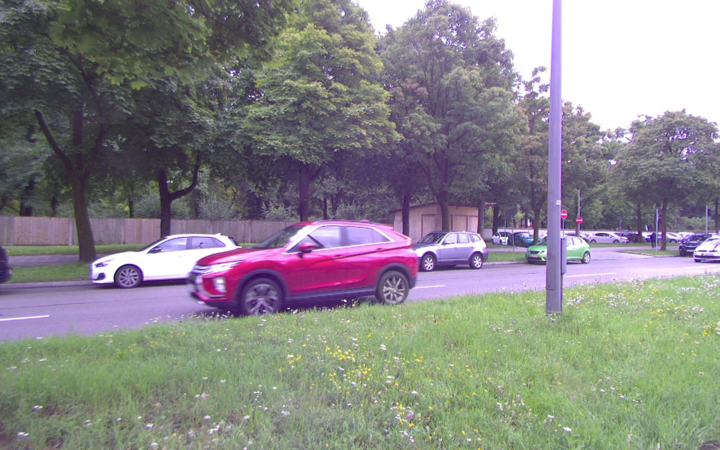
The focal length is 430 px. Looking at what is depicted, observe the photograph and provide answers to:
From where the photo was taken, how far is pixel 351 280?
25.6ft

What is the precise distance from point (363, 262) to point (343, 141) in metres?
8.60

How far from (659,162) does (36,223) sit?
4469cm

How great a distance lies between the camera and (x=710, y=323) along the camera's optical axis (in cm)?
559

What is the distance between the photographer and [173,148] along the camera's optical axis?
63.0 feet

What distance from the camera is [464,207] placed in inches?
1581

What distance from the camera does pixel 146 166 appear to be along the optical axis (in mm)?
20447

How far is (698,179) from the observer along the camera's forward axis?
33.4 metres

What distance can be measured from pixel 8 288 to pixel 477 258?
53.7ft

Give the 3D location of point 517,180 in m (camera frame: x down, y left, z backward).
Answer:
(-2.88, -10.59, -28.88)

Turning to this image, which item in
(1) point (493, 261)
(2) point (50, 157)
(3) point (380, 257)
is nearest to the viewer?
(3) point (380, 257)

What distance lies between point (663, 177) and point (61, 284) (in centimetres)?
4050

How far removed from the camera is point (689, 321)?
5727 mm

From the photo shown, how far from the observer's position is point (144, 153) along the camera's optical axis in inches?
704

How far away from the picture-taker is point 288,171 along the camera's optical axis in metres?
27.4

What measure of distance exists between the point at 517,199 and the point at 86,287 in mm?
47733

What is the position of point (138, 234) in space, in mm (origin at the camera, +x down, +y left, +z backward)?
(687, 16032, -30671)

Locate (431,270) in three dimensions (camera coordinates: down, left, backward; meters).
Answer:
(0.90, -1.47, -8.83)

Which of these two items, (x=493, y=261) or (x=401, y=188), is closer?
(x=493, y=261)

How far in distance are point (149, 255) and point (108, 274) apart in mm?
1108

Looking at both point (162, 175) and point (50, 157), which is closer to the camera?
point (50, 157)

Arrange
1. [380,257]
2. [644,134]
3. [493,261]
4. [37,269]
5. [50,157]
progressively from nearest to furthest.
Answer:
1. [380,257]
2. [37,269]
3. [50,157]
4. [493,261]
5. [644,134]
